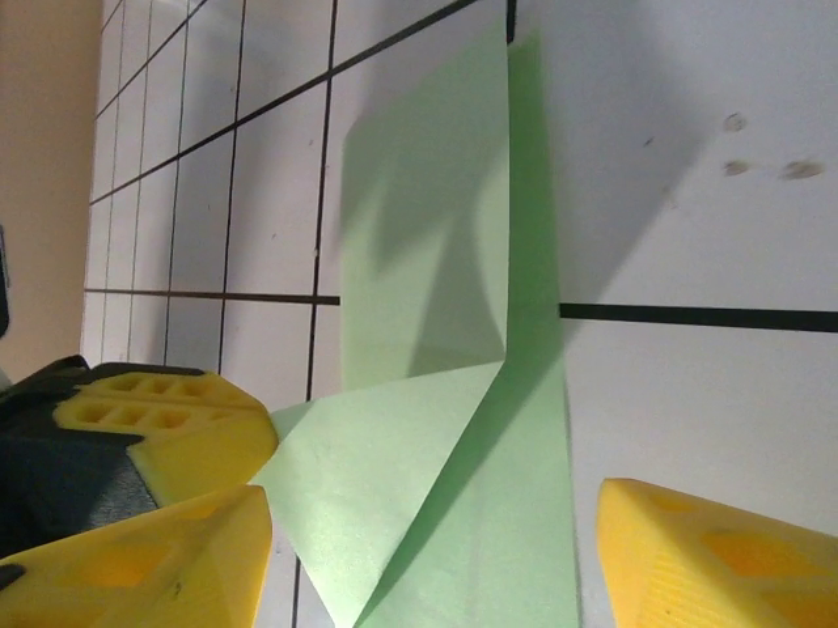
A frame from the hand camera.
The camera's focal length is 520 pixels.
The green paper at pixel (417,484) sideways from the fingers: how far, in m? Tell me briefly. -> Looks like 0.003 m to the left.
How far forward, along the gripper's axis, is the green paper at pixel (417,484) from the tips of the jaws, in m? Tell me briefly. -> Roughly 0.053 m ahead of the tips.
